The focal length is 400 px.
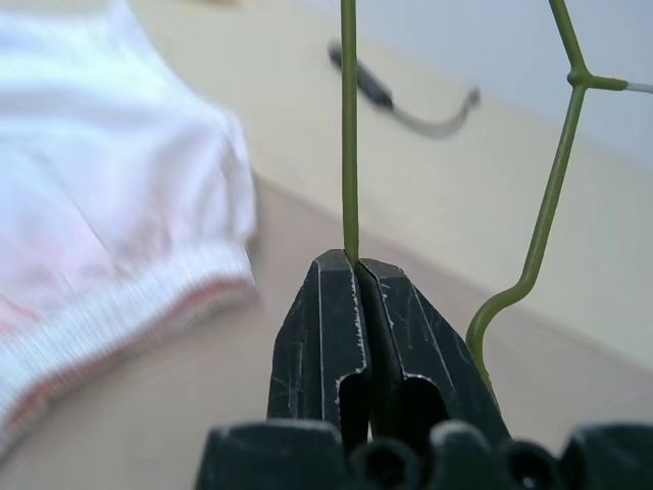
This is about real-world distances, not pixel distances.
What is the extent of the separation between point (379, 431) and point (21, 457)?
6.98 inches

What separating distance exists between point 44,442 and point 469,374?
193 millimetres

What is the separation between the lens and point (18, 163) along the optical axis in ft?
0.826

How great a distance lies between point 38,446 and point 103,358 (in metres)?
0.042

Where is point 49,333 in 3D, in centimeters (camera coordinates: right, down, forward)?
(-13.1, 4.3, 19.2)

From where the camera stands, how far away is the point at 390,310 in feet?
0.227

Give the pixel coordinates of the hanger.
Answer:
(350, 123)

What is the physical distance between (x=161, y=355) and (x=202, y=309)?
0.034 m

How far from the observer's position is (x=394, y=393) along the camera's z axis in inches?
2.39

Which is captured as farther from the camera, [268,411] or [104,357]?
[104,357]

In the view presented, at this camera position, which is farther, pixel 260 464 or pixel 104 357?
pixel 104 357

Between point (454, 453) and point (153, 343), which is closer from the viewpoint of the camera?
point (454, 453)

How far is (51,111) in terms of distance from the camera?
0.959 feet

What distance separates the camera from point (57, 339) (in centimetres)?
19.1

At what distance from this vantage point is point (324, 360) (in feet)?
0.198

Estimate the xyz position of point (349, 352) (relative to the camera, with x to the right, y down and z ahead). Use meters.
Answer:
(0.004, 0.017, 0.062)

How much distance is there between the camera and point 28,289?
20.2cm

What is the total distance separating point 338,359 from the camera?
6.0 centimetres
